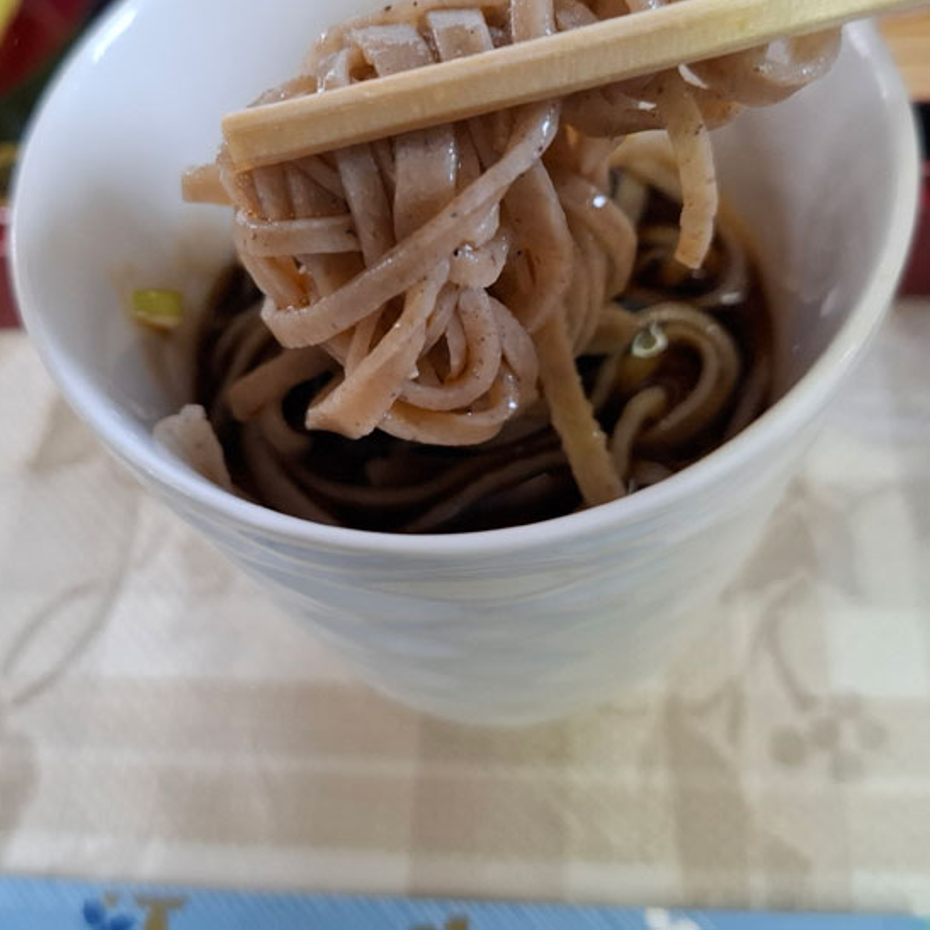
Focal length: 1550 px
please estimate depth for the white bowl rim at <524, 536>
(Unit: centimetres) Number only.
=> 11.4
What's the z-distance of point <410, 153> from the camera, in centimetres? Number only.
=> 12.4
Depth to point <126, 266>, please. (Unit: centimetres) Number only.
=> 15.6
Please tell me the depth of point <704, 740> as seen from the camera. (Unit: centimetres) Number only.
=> 16.8
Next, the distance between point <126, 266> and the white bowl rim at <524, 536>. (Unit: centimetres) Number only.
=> 5.9
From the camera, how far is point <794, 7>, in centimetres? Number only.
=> 11.9
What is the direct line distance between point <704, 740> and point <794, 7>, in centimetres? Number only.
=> 8.6
